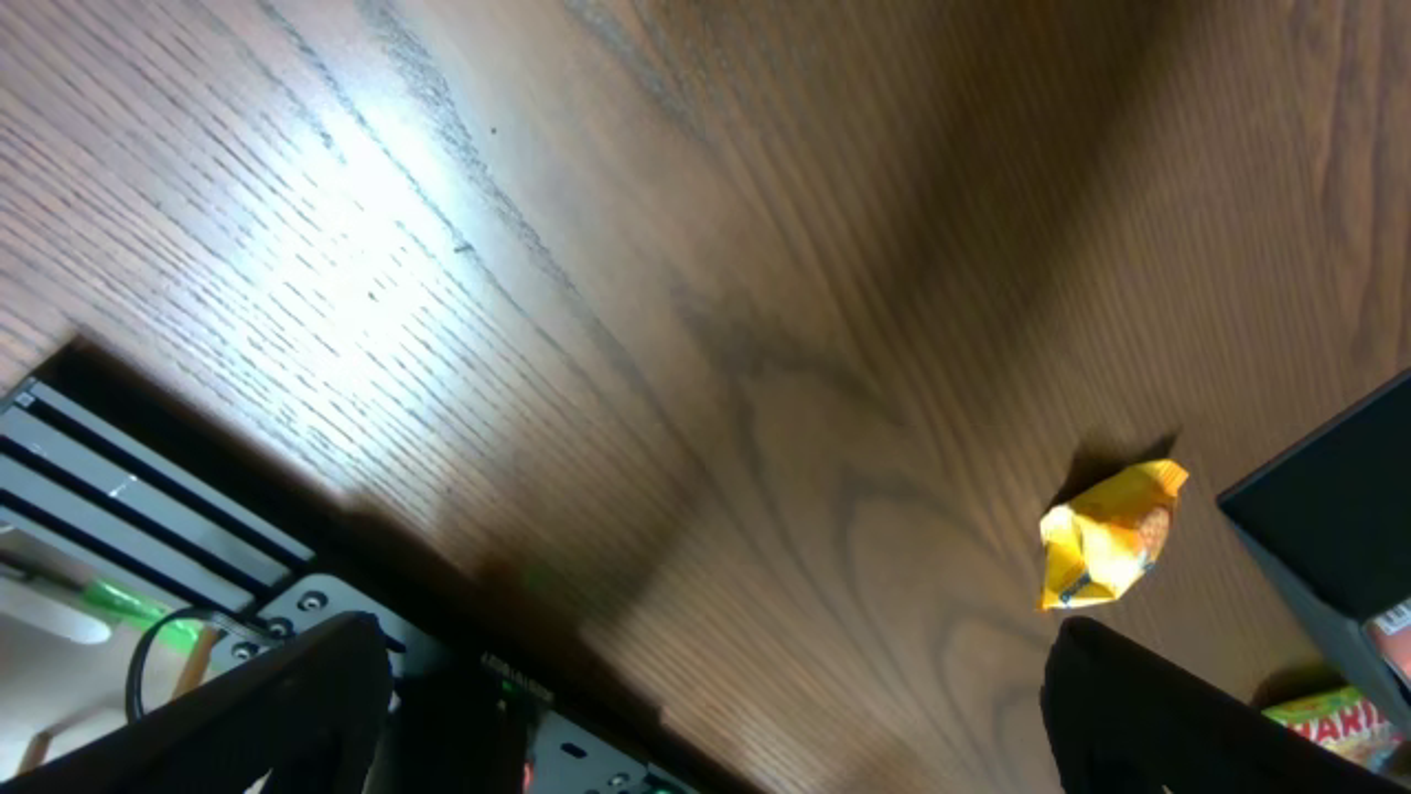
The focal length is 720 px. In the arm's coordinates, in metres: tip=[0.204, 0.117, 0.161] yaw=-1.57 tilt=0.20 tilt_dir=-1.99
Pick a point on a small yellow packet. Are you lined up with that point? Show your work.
Small yellow packet: at (1105, 530)
Going straight down, the gripper lands at: (617, 239)
Offset right in the image ≈ 0.214 m
Offset up in the image ≈ -0.139 m
Image right, in the arm's axes = (cos(yaw), sin(yaw)) = (cos(-1.57), sin(-1.57)) = (0.001, -1.000)
Image up, in the arm's axes = (-sin(yaw), cos(yaw)) = (1.000, 0.001)
Move = offset right × image right + offset up × image up = 0.214 × (0.001, -1.000) + (-0.139) × (1.000, 0.001) = (-0.139, -0.214) m
Goal = tip + move = (0.204, 0.117) + (-0.139, -0.214) = (0.065, -0.097) m
Length of the move = √((-0.139)² + (-0.214)²) = 0.255 m
Lined up (within 0.02 m)? 0.255 ≥ 0.02, so no
